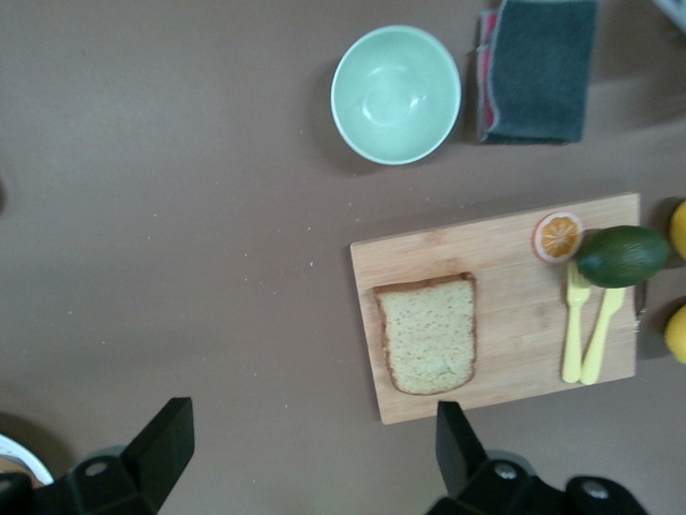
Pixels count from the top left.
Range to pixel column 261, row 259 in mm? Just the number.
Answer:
470
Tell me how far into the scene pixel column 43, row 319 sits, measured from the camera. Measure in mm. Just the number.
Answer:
475
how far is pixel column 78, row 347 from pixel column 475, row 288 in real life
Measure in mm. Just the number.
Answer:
468
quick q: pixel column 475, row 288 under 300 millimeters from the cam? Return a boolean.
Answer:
False
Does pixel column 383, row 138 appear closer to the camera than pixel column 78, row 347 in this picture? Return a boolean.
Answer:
True
